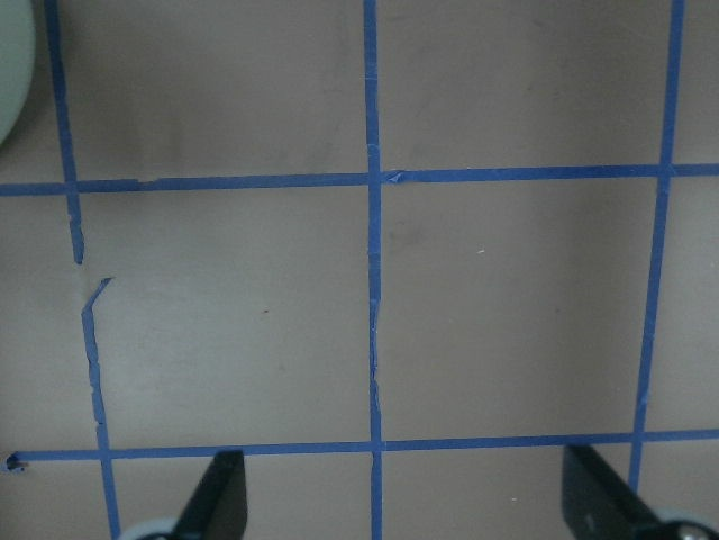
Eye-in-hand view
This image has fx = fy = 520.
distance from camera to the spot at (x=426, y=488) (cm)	48.4
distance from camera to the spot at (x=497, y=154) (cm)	42.1
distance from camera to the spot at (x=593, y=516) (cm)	12.6
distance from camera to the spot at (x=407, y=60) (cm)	40.4
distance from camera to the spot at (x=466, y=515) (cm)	49.0
